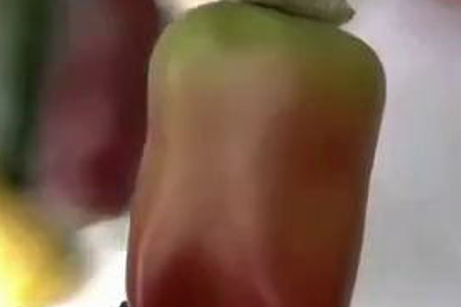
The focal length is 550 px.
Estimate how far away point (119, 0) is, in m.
0.228
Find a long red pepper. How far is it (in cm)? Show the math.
Position in the image: (247, 248)
Edge pixels: (131, 230), (356, 261)
Size in pixels = √((356 − 131)² + (261 − 230)²) = 227 px
Physical size ≈ 3.4 cm
Depth = focal length × physical size ÷ size in pixels = 550 × 3.4 ÷ 227 = 8.2 cm
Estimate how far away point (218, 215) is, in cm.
7.8
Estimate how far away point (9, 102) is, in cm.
25.0
